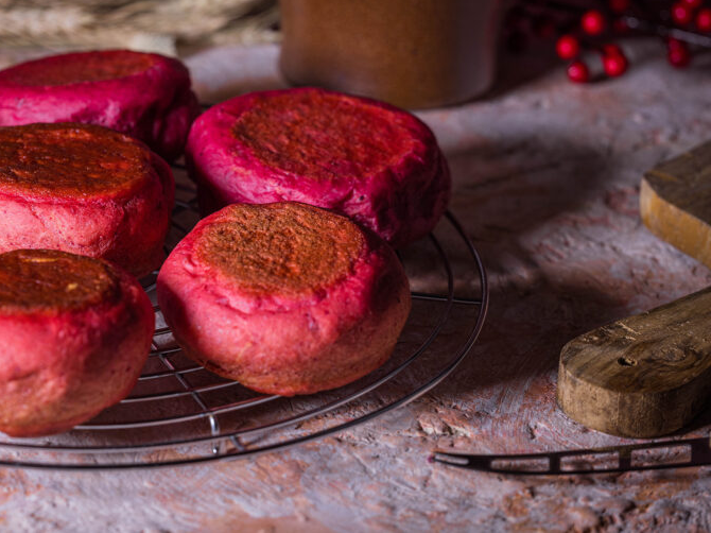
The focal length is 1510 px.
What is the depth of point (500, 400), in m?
0.50
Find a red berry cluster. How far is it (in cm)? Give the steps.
Pixel: (623, 26)
Opposite edges: (557, 53), (710, 9)
Span in pixels = √((710 - 557)² + (53 - 9)²) = 159 px
True span ≈ 7.8 cm
Depth = focal length · true span / span in pixels = 1510 · 7.8 / 159 = 74.1 cm
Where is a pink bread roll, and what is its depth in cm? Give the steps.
Pixel: (323, 159)
Opposite edges: (191, 135), (449, 181)
Span in pixels = √((449 - 191)² + (181 - 135)²) = 262 px
True span ≈ 9.6 cm
Depth = focal length · true span / span in pixels = 1510 · 9.6 / 262 = 55.3 cm
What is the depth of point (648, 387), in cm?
46.7
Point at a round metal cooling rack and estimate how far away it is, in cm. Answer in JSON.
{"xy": [161, 392], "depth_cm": 49.6}
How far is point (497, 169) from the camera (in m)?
0.65
